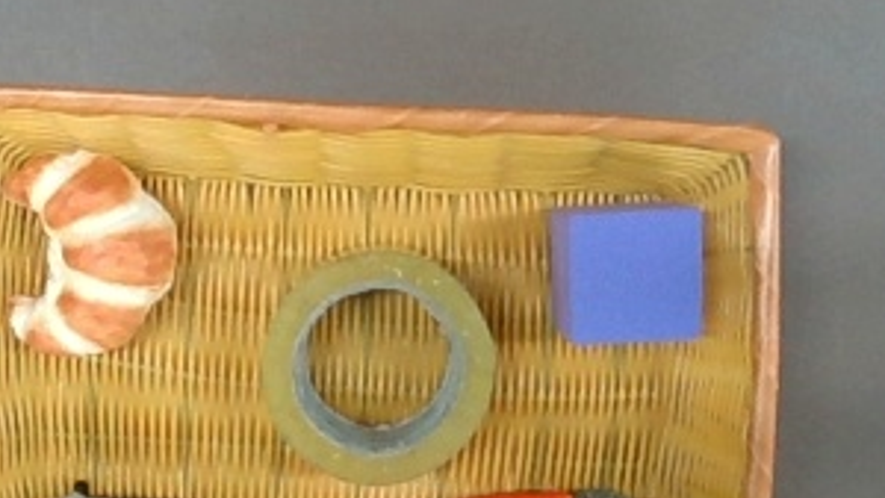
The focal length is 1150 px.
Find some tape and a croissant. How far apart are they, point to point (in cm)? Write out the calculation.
Tape: at (367, 455), depth ≈ 54.6 cm
Croissant: at (110, 234), depth ≈ 53.5 cm
Gap across the image ≈ 15.9 cm
Depth gap = 54.6 − 53.5 = 1.1 cm
Distance = √(gap across the image² + depth gap²) = √(15.9² + 1.1²) = 15.9 cm
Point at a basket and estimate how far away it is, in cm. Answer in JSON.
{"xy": [275, 190], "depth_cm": 58.1}
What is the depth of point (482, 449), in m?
0.60
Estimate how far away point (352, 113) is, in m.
0.52
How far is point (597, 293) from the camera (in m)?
0.52
